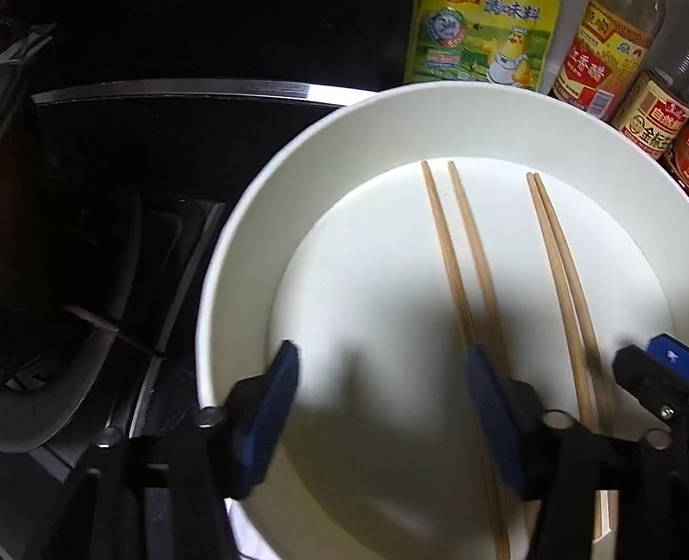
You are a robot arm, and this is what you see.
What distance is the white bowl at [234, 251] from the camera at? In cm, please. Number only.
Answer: 14.6
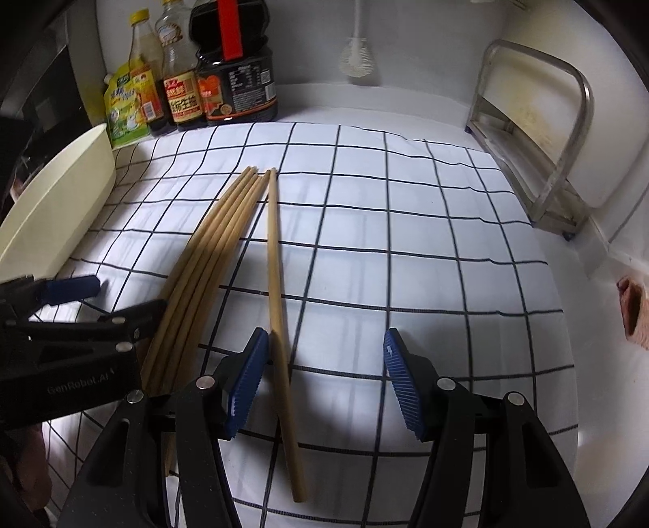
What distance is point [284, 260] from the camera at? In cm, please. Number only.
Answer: 15.6
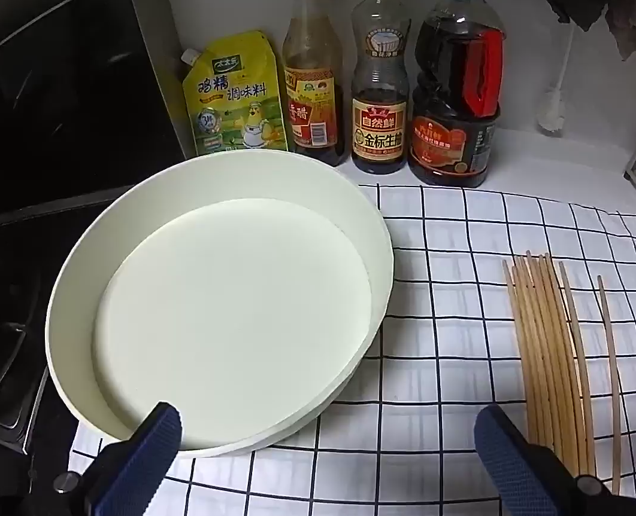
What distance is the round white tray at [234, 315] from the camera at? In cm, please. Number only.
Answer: 29.8
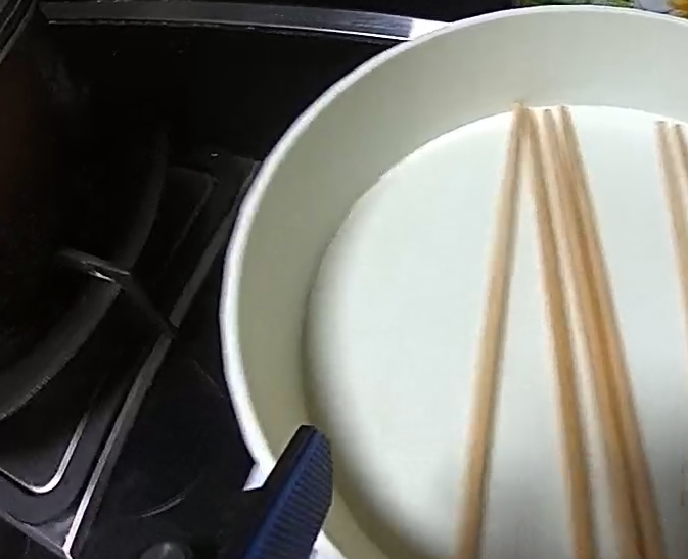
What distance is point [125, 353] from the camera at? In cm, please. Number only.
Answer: 29.3
